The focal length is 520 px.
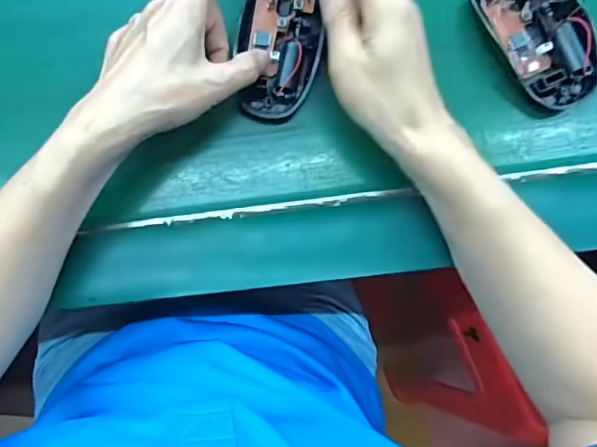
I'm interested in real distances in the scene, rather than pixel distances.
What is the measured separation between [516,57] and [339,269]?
7.42 inches

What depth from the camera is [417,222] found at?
370 millimetres

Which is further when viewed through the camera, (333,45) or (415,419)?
(415,419)

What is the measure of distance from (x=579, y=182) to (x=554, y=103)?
56 mm

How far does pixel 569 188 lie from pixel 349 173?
5.89 inches

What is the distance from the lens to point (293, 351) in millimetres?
442

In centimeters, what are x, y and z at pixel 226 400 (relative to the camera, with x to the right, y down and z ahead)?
(-4.1, 9.7, 28.0)

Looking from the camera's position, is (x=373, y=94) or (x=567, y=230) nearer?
(x=373, y=94)

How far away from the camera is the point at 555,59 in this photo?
0.383 m

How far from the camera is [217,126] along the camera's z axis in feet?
1.234

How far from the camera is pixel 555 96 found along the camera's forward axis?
0.385 metres

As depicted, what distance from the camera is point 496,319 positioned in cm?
34.0

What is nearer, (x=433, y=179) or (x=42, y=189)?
(x=42, y=189)

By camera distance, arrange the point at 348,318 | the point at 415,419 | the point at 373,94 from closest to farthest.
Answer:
the point at 373,94 < the point at 348,318 < the point at 415,419

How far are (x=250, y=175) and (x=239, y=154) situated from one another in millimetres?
17

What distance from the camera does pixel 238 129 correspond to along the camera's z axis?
0.376 m

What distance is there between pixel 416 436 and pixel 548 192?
84.2 centimetres

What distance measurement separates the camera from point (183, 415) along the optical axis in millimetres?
263

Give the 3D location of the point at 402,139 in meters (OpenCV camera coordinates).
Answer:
(0.058, -0.049, 0.318)

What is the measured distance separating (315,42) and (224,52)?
0.207 ft

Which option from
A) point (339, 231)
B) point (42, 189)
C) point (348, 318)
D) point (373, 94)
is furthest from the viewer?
point (348, 318)

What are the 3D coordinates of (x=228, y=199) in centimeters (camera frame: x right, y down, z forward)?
(-5.2, -1.7, 36.9)

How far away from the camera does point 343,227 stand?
37.2 cm
